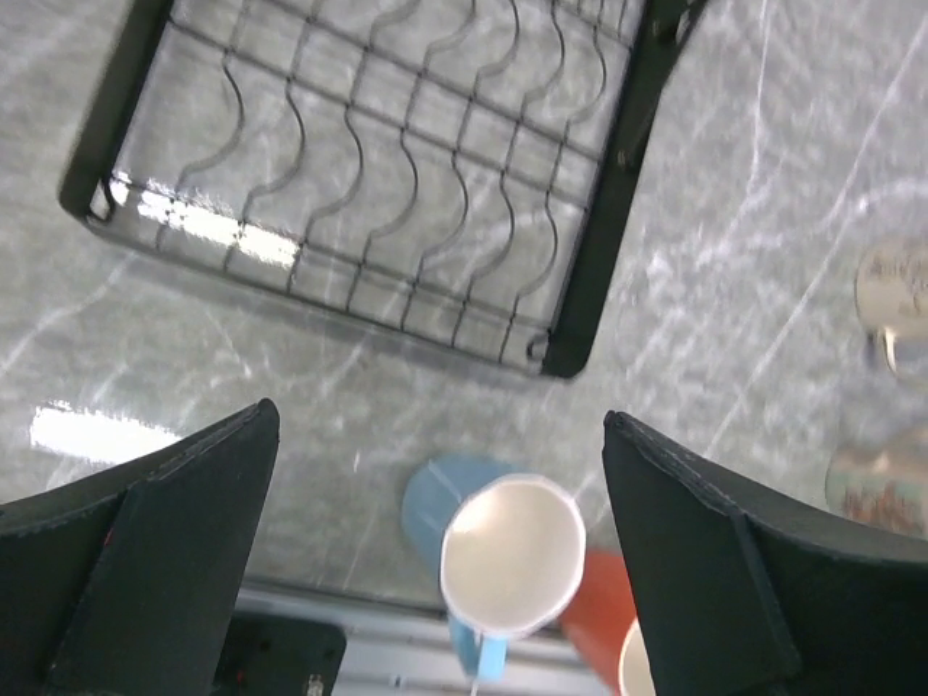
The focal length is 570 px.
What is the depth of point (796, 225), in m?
0.504
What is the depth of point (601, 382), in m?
0.434
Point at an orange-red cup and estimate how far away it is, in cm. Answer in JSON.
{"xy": [598, 619], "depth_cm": 35.4}
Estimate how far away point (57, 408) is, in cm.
30.8
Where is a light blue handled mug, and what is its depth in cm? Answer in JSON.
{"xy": [498, 532], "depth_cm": 33.8}
